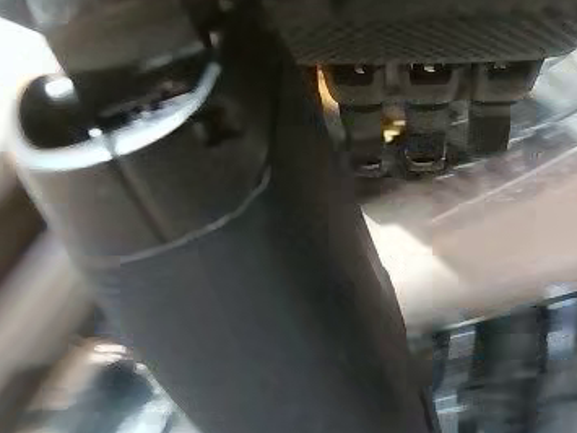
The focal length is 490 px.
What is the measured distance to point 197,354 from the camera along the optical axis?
6.6 centimetres

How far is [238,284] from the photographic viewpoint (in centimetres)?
6.0

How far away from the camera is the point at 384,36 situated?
6.4cm

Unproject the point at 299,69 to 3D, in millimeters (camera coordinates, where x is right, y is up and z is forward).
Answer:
(2, 18, 63)

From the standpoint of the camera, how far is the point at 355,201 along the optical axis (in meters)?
0.080

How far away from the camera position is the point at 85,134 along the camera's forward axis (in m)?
0.055

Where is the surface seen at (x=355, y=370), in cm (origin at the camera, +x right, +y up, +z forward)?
(1.0, -2.4, 7.6)

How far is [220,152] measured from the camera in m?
0.053

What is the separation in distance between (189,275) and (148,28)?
0.085 ft

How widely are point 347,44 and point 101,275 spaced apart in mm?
43

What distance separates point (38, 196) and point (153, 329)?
2.0 cm

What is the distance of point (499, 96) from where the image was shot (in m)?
0.106

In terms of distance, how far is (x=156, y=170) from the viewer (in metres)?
0.052

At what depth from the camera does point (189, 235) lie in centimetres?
5.6

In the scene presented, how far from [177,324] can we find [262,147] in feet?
0.082

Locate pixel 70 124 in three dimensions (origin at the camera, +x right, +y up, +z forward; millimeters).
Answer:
(-21, 9, 54)
